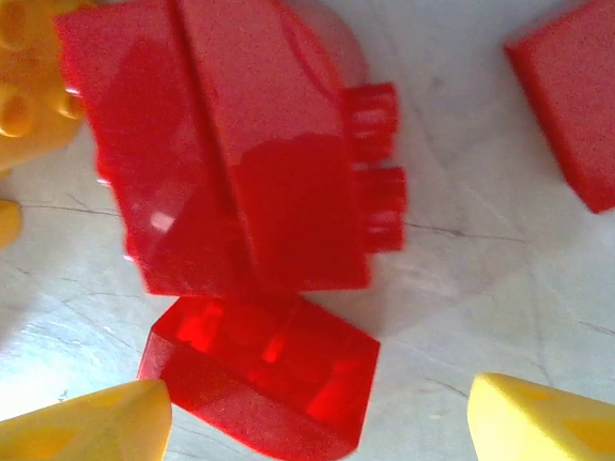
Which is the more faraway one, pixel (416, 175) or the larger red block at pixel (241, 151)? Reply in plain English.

Pixel (416, 175) is further.

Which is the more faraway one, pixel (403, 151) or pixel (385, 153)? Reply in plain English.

Pixel (403, 151) is further.

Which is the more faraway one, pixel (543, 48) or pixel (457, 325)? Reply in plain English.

Pixel (457, 325) is further.

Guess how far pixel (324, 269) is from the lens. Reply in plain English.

That's 67 millimeters.

